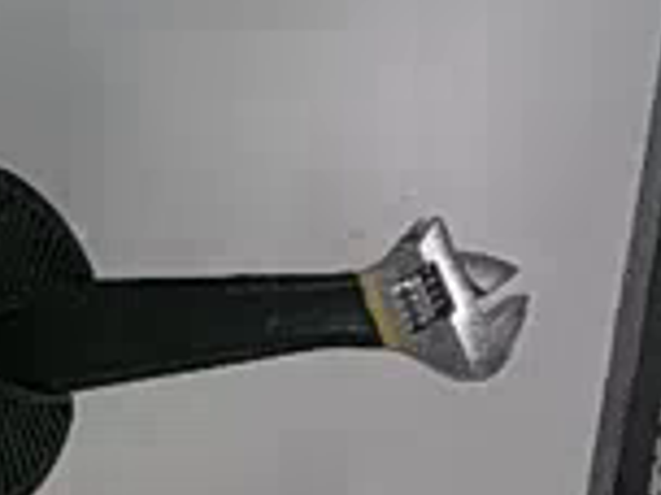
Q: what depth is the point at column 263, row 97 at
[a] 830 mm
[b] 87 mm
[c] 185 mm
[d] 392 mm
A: d
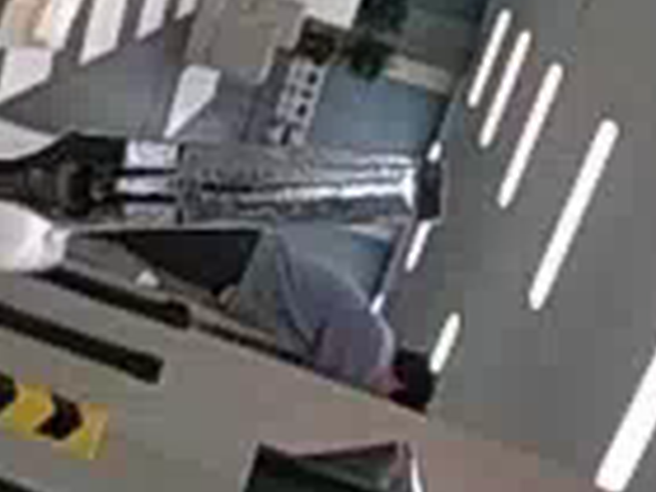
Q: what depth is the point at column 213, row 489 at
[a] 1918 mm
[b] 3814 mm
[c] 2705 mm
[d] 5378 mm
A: c
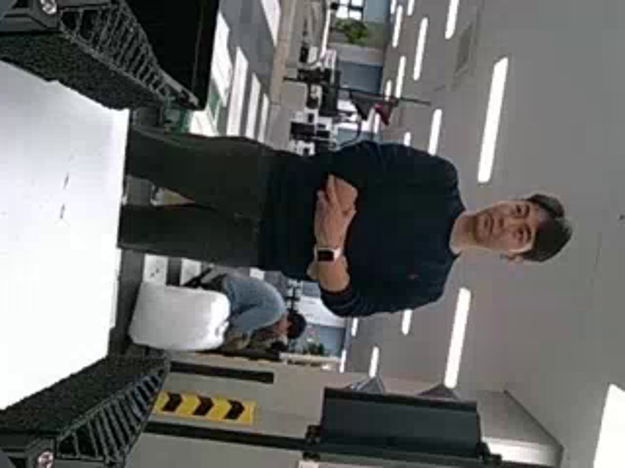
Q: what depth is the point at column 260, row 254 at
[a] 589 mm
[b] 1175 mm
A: b
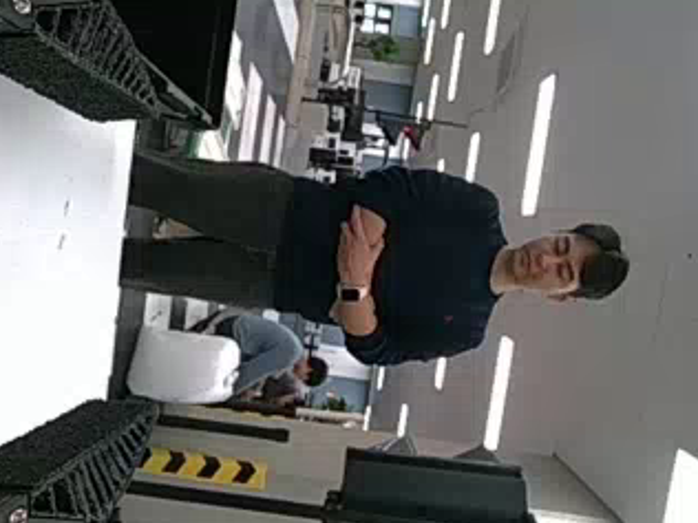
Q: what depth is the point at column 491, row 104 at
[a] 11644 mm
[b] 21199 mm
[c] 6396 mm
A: c
